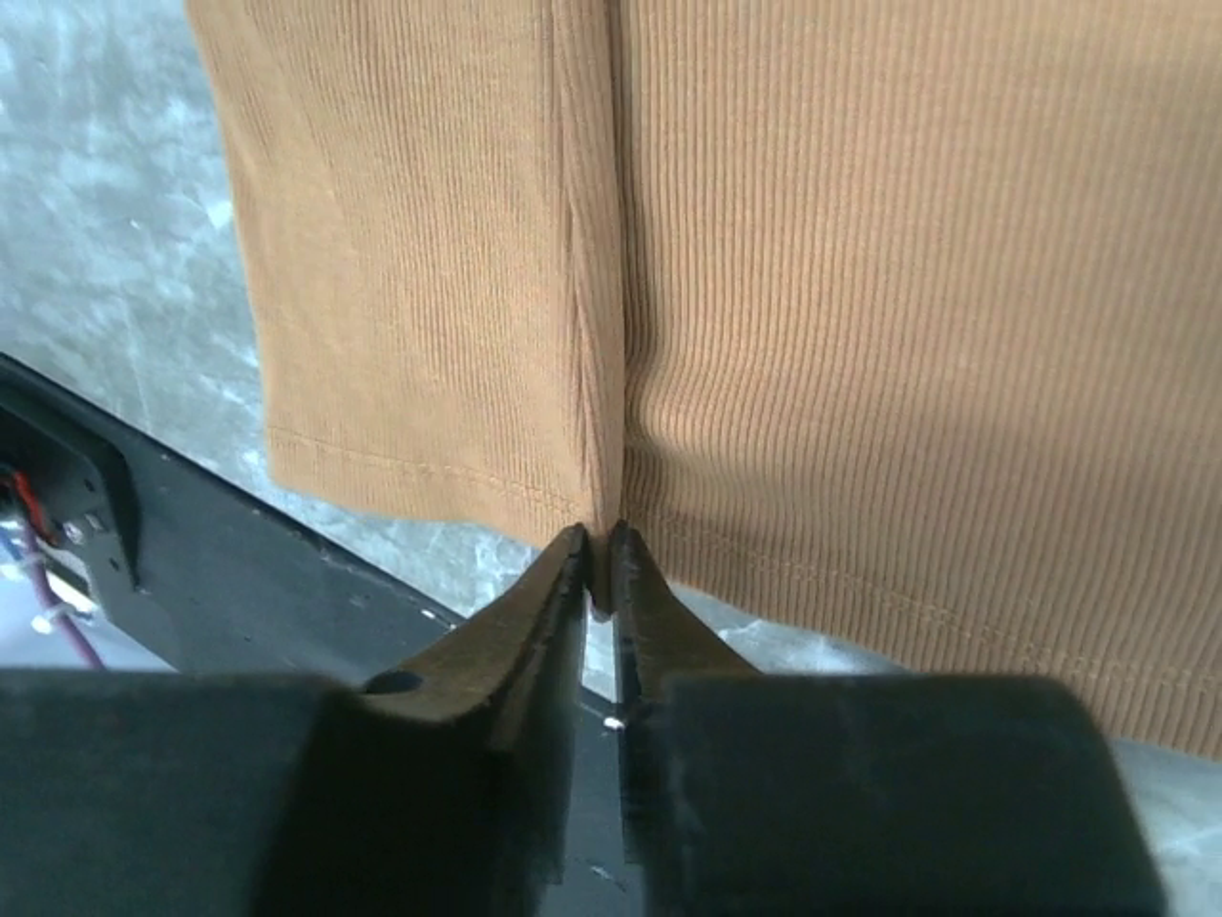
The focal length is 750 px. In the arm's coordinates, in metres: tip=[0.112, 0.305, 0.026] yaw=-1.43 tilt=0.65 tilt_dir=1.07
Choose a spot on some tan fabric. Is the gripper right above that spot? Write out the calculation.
Tan fabric: at (829, 291)
Spot straight below the gripper: (599, 548)
Offset right in the picture ≈ 0.036 m
Offset up in the picture ≈ 0.054 m
Picture right, in the arm's axes = (cos(yaw), sin(yaw)) = (cos(-1.43), sin(-1.43)) = (0.140, -0.990)
Picture up, in the arm's axes = (-sin(yaw), cos(yaw)) = (0.990, 0.140)
Move = offset right × picture right + offset up × picture up = 0.036 × (0.140, -0.990) + 0.054 × (0.990, 0.140) = (0.059, -0.028) m
Target = tip + move = (0.112, 0.305) + (0.059, -0.028) = (0.171, 0.277) m
Length of the move = √(0.059² + (-0.028)²) = 0.065 m
Lined up (within 0.02 m)? 0.065 ≥ 0.02, so no
